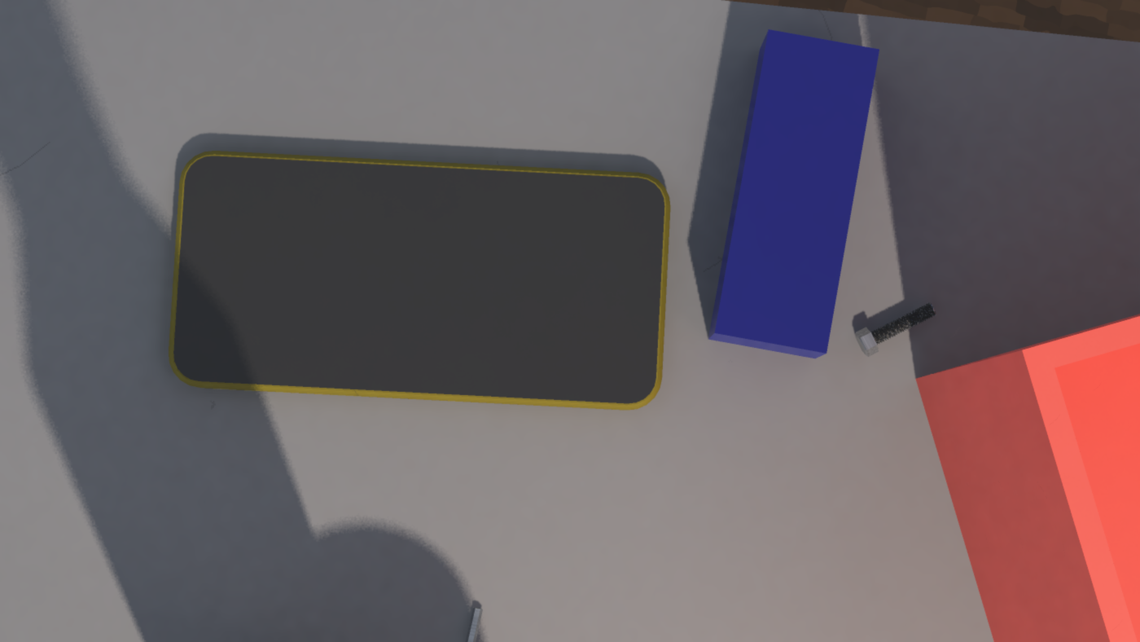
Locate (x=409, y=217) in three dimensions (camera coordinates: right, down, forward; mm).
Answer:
(-53, -34, 711)

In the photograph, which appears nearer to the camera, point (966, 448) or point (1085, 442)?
point (966, 448)

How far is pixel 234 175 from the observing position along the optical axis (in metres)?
0.712

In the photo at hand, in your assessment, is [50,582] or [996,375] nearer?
[996,375]

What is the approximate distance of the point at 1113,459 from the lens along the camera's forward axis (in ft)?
2.330

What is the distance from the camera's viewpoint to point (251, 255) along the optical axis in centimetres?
71.0

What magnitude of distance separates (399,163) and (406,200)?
0.041 ft

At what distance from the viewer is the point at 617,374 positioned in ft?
2.319

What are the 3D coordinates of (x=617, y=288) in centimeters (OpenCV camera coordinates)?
(1.6, -1.0, 70.9)

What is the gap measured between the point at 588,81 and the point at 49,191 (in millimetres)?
182

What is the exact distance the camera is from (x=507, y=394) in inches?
27.82

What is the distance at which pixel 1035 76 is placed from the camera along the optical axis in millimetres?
722

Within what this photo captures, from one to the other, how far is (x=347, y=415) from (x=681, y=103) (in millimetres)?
151

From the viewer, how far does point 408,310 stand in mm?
708

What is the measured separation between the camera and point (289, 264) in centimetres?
71.0

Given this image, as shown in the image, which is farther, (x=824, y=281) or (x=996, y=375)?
(x=824, y=281)

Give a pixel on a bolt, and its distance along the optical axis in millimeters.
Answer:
(892, 329), 711 millimeters

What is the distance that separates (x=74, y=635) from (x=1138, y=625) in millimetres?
346
